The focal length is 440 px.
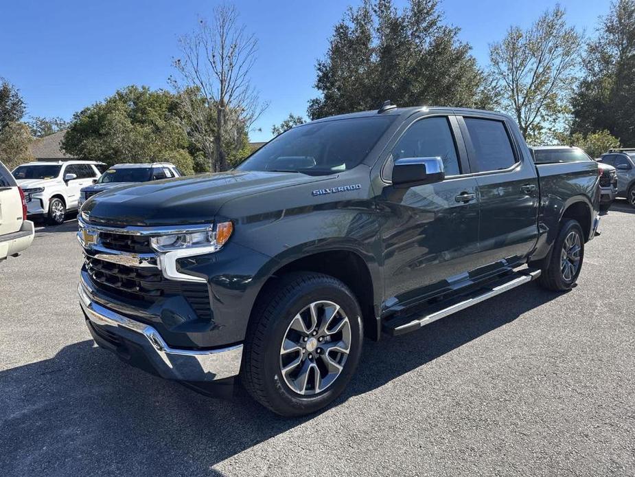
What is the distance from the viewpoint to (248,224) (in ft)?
8.00

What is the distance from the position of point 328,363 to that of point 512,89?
3693 centimetres

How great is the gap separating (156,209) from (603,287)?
216 inches

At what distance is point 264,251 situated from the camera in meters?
2.45

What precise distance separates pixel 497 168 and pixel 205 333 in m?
3.15

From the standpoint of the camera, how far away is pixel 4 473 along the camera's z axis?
7.59ft

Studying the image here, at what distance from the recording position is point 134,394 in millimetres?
3086

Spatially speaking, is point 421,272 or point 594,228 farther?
point 594,228

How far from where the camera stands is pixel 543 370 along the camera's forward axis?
338 cm

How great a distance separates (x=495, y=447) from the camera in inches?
98.3

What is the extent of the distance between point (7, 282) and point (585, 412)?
687cm

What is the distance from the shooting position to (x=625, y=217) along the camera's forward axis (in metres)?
12.2

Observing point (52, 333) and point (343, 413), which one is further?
point (52, 333)

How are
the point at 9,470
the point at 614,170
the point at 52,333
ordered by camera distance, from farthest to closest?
1. the point at 614,170
2. the point at 52,333
3. the point at 9,470

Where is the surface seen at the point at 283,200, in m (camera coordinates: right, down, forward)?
(-0.20, -0.22, 2.58)

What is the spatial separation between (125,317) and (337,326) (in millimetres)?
1291

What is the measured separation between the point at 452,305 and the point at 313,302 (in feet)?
4.72

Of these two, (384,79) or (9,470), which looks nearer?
(9,470)

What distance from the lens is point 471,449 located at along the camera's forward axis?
8.13 ft

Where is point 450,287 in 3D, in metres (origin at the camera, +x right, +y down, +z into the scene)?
(1.11, 0.41, 3.67)

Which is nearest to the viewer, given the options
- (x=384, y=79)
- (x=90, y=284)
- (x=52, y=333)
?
(x=90, y=284)

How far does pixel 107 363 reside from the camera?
355 cm

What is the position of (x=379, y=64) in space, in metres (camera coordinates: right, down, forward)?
(2.96, -8.21, 20.77)
